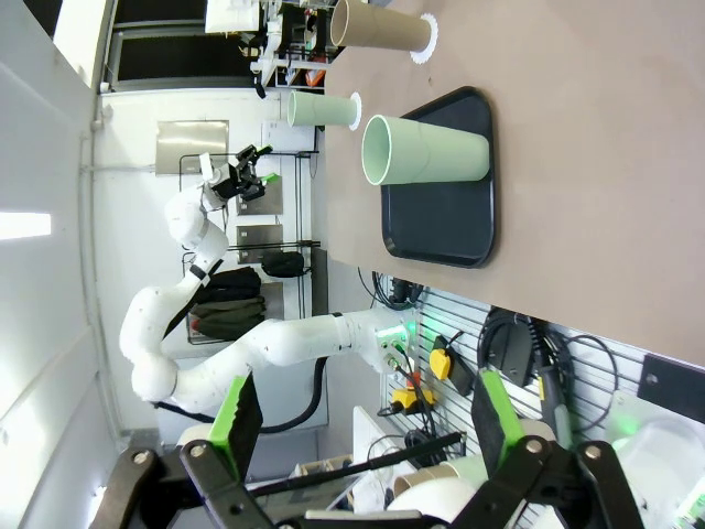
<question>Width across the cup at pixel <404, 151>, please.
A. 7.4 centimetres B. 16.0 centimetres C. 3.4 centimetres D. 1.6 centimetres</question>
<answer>A</answer>
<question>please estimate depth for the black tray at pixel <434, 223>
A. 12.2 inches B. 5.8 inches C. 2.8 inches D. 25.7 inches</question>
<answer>D</answer>
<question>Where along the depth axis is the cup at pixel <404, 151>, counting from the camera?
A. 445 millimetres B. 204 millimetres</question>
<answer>A</answer>
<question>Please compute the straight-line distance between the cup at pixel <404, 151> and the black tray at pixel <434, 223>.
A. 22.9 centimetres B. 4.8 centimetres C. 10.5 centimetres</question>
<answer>A</answer>
